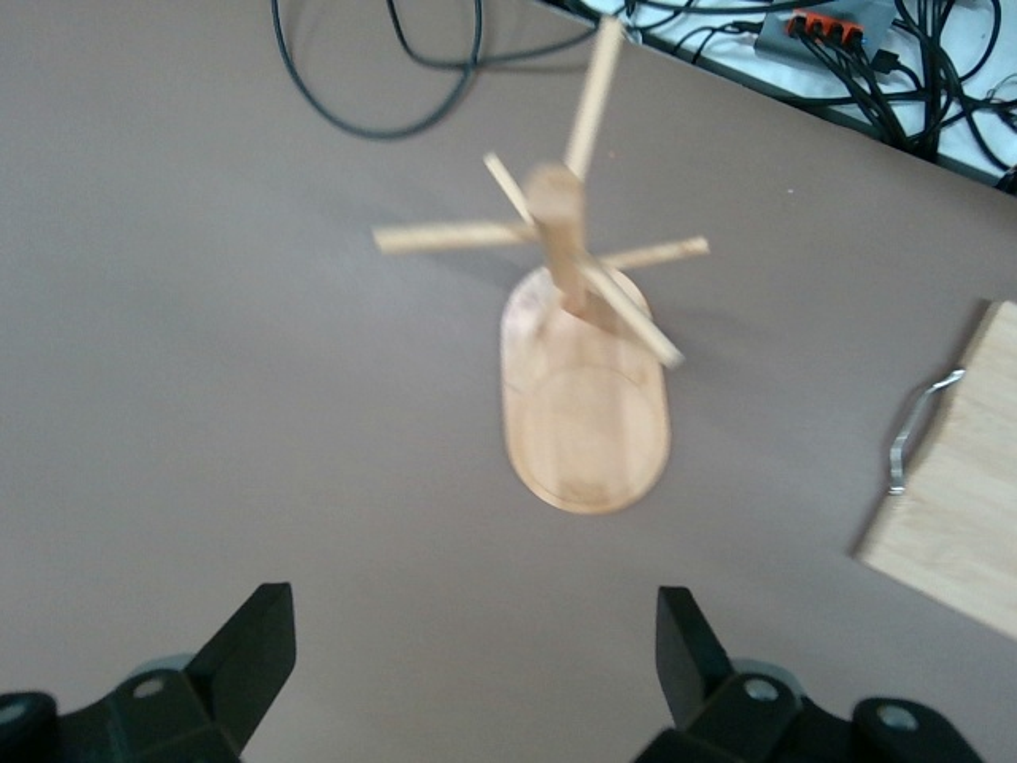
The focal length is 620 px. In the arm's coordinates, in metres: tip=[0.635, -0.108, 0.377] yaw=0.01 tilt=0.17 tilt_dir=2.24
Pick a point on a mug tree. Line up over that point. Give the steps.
Mug tree: pixel (580, 398)
Spot straight below the gripper: (548, 479)
Error right in the picture ≈ 0.030 m
Error up in the picture ≈ 0.071 m
Picture right, in the arm's axes = (cos(yaw), sin(yaw)) = (cos(0.01), sin(0.01)) = (1.000, 0.010)
Picture up, in the arm's axes = (-sin(yaw), cos(yaw)) = (-0.010, 1.000)
Move = error right × picture right + error up × picture up = 0.030 × (1.000, 0.010) + 0.071 × (-0.010, 1.000) = (0.029, 0.071) m
Goal = tip + move = (0.635, -0.108) + (0.029, 0.071) = (0.664, -0.037) m
Distance to move = √(0.029² + 0.071²) = 0.077 m
Lined up before the move (within 0.02 m)? 0.077 ≥ 0.02, so no
